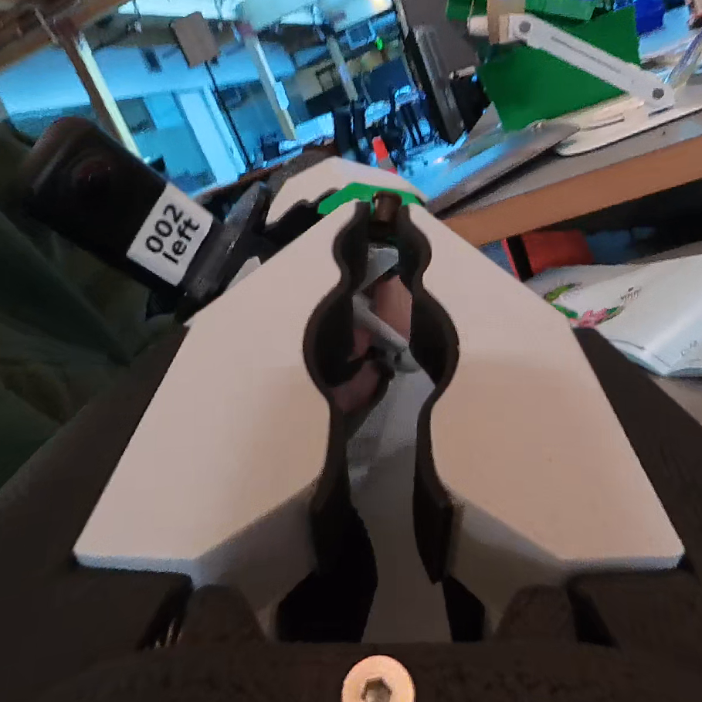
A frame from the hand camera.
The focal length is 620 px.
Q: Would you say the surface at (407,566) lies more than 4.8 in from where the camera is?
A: yes
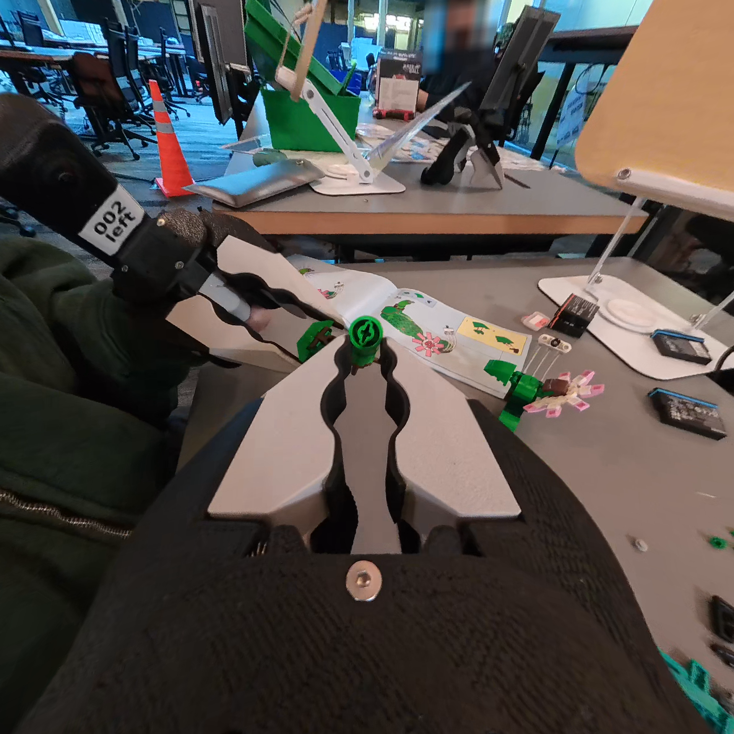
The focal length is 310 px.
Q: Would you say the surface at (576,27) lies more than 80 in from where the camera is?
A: yes
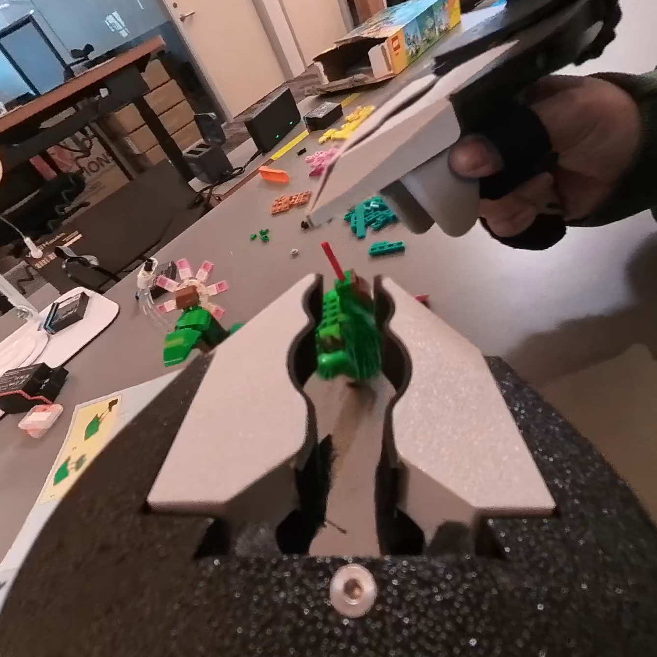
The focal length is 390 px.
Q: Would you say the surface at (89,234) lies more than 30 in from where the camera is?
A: no
